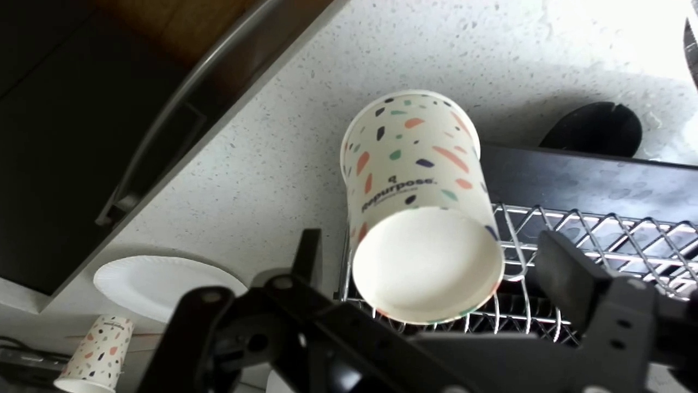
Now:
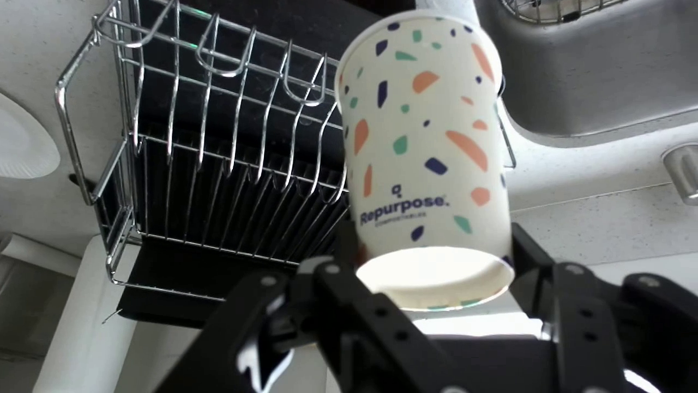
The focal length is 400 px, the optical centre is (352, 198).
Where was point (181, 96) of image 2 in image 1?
hidden
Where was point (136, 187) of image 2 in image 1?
hidden
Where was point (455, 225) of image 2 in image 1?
moved
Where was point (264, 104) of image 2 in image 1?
hidden
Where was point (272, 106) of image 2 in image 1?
hidden
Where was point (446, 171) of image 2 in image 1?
moved
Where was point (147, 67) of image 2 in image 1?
hidden
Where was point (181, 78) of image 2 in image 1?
hidden
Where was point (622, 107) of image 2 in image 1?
out of view
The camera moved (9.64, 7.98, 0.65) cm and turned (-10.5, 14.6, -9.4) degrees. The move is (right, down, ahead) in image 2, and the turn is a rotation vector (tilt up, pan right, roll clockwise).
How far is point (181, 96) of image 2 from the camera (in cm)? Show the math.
Same point in image 1: hidden, so can't triangulate
Depth by eye ~ 36.2 cm
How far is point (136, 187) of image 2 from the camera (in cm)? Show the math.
Same point in image 1: hidden, so can't triangulate
Depth by eye ~ 47.2 cm
